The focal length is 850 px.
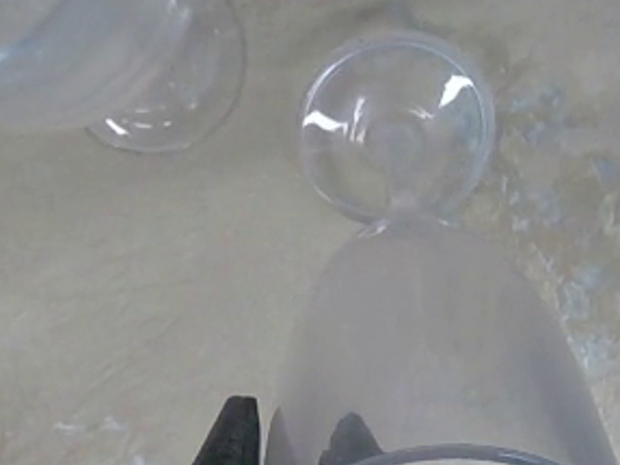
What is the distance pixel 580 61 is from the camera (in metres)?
0.315

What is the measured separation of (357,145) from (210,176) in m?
0.055

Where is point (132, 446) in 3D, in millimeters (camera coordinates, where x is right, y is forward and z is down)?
(-69, 321, 83)

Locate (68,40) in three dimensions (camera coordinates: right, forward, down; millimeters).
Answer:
(-40, 142, -31)

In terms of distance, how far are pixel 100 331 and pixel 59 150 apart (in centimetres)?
6.9

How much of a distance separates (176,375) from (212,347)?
0.018 m

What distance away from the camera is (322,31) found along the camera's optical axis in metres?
0.314

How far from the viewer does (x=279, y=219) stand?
1.040 ft

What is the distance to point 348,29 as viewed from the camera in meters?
0.314

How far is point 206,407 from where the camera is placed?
32.0cm

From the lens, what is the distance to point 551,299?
0.317 meters

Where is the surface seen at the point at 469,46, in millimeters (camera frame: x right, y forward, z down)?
(57, 314, -66)

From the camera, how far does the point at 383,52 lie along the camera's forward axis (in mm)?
314

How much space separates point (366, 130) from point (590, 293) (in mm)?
103

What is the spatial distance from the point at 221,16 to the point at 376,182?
82 mm

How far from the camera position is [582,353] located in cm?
31.8

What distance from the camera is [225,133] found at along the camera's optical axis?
31.6cm
